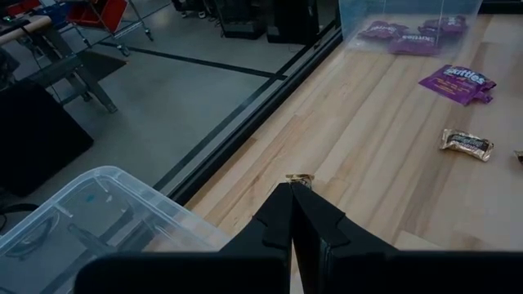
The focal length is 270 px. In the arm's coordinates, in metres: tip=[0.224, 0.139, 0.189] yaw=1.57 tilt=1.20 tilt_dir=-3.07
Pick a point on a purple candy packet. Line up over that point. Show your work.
Purple candy packet: pixel (458, 82)
Going straight down, the gripper lands: below the picture
Offset right in the picture ≈ 0.259 m
Offset up in the picture ≈ 0.291 m
Picture right, in the arm's axes = (cos(yaw), sin(yaw)) = (cos(1.57), sin(1.57)) = (0.001, 1.000)
Picture up, in the arm's axes = (-sin(yaw), cos(yaw)) = (-1.000, 0.001)
Move = offset right × picture right + offset up × picture up = 0.259 × (0.001, 1.000) + 0.291 × (-1.000, 0.001) = (-0.291, 0.259) m
Goal = tip + move = (0.224, 0.139) + (-0.291, 0.259) = (-0.067, 0.398) m
Length of the move = √((-0.291)² + 0.259²) = 0.390 m
Lined up before moving (within 0.02 m)? 0.390 ≥ 0.02, so no
